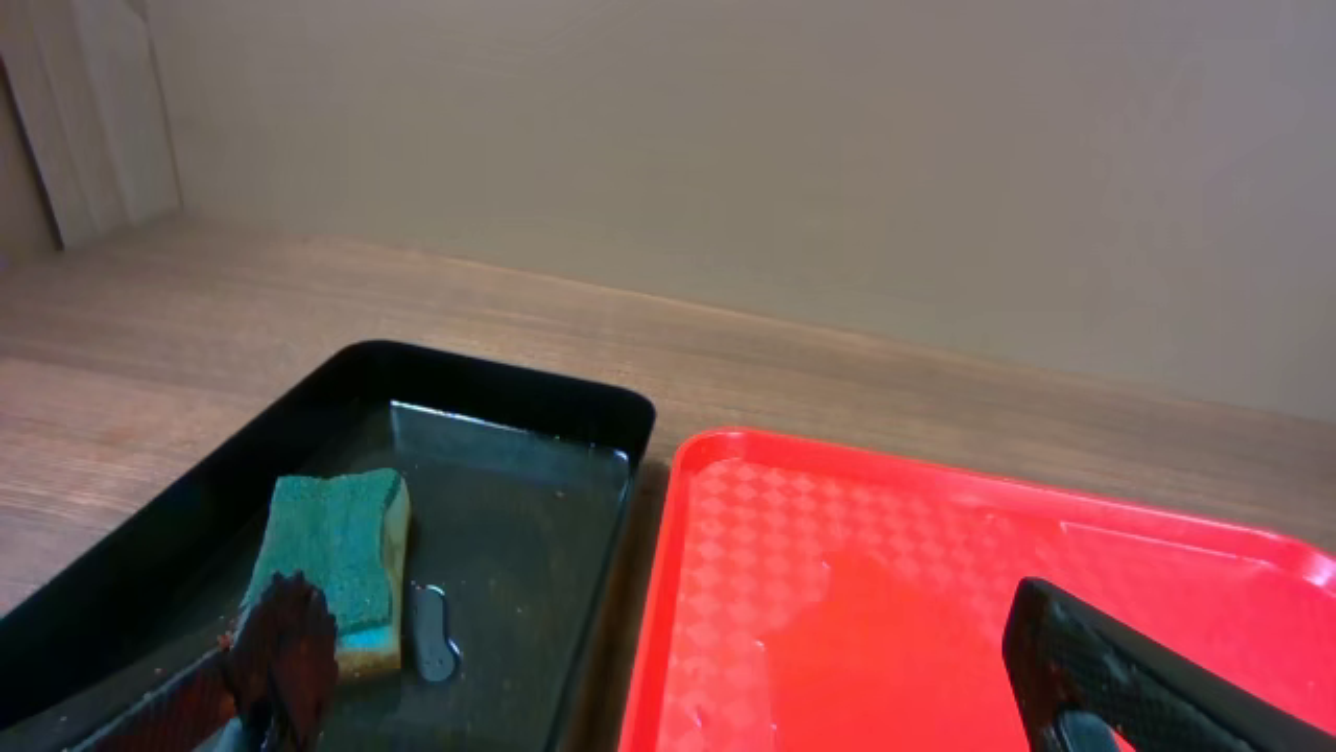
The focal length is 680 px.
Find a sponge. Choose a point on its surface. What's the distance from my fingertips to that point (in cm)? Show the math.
Where the fingertips would meet: at (661, 617), depth ~ 9.5 cm
Sponge: at (337, 533), depth ~ 28.7 cm
Ahead = object depth - fingertip depth = 28.7 - 9.5 = 19.2 cm
Right of the fingertips ~ -14.0 cm
Down from the fingertips ~ 3.3 cm
Straight-line distance = sqrt(ahead**2 + right**2 + down**2) = sqrt(19.2**2 + (-14.0)**2 + 3.3**2) = 24.0 cm
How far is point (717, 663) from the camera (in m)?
0.29
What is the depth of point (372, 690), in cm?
25.6
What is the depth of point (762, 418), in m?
0.47
